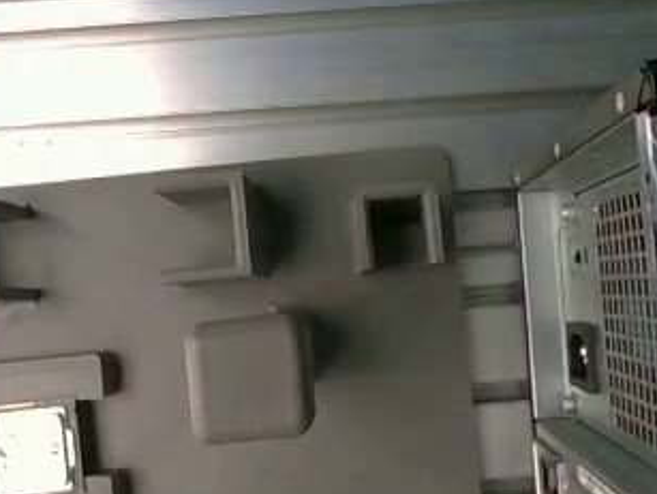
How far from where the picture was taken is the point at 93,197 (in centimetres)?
35.1

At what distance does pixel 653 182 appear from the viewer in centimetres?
17.8

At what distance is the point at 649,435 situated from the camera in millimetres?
238

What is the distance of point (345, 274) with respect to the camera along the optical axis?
34.4 centimetres

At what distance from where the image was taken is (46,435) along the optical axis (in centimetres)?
33.4

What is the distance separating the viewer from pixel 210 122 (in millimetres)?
357

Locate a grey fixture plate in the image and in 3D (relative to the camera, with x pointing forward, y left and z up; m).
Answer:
(127,302), at (0.348, 0.081, -0.023)

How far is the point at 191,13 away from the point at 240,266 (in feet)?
0.395

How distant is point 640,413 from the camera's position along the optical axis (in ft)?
0.801

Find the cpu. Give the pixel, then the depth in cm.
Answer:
(28, 448), 33.4 cm

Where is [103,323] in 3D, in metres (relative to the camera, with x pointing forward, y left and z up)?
(0.348, 0.090, -0.031)

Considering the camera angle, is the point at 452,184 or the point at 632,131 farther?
the point at 452,184

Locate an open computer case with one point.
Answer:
[638, 311]

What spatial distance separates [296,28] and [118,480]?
0.198m

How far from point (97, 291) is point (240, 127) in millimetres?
89

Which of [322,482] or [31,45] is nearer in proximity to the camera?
[322,482]

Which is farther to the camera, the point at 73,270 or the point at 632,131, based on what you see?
the point at 73,270

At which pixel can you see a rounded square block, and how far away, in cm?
(251, 373), 20.4 cm

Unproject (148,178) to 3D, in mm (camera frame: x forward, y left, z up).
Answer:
(350, 73, 28)

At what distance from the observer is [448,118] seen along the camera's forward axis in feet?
1.153

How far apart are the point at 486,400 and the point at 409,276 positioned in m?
0.061
